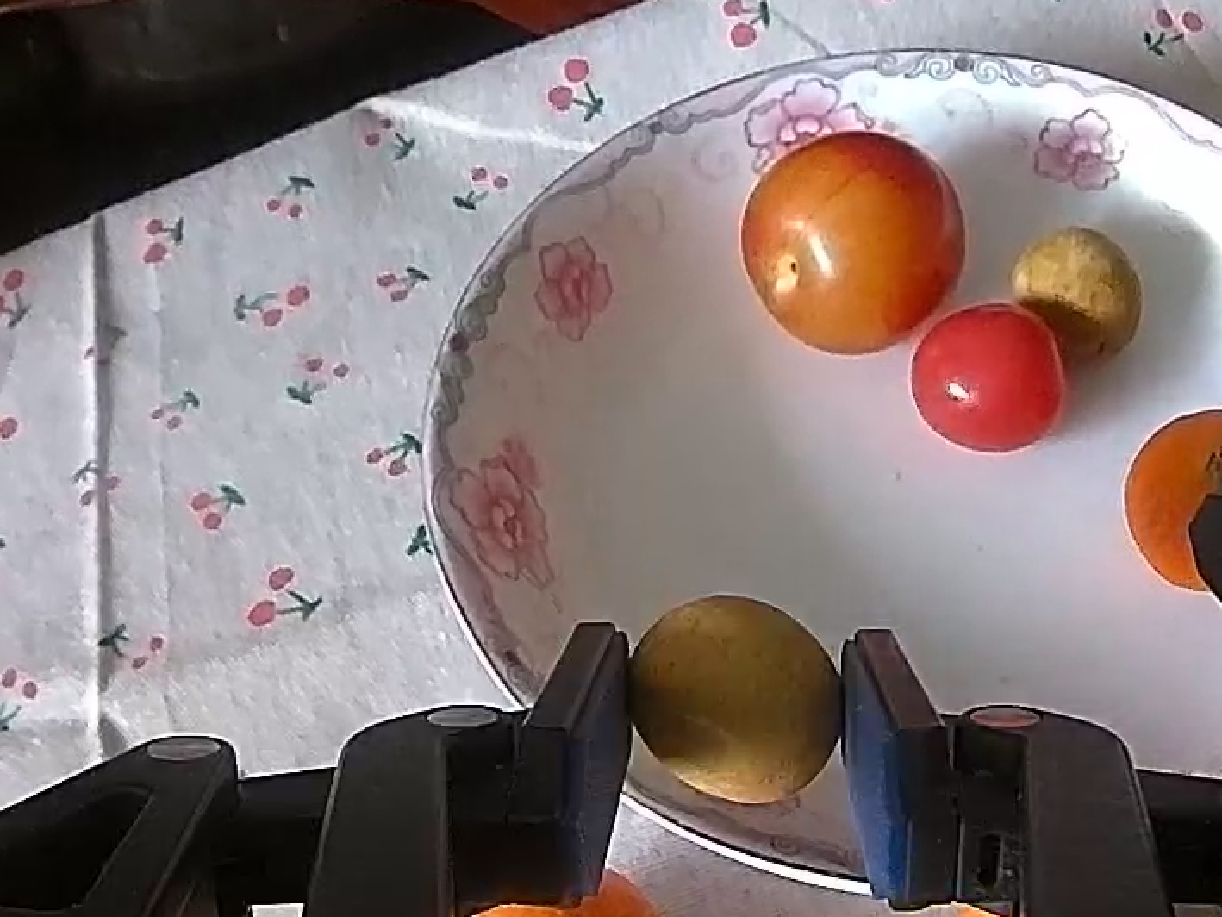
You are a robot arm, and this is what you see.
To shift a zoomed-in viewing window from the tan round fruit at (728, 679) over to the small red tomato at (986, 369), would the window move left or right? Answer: right
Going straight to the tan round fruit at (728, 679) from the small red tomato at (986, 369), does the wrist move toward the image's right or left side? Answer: left
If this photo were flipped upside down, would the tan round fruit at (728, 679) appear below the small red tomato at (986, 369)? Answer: no
